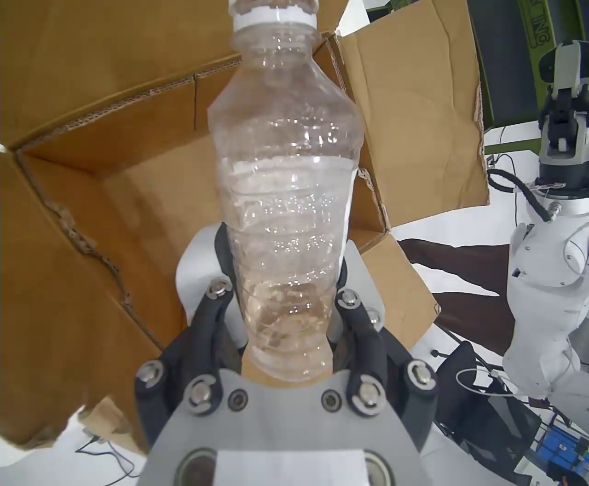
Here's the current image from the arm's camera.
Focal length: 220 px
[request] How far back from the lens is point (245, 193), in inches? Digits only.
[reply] 3.3
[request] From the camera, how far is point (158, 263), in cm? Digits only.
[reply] 32.8
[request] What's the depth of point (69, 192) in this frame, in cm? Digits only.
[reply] 19.3
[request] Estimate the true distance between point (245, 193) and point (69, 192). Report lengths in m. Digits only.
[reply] 0.219
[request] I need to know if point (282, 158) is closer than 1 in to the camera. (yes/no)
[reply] No
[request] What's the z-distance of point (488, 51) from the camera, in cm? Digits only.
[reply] 75.8
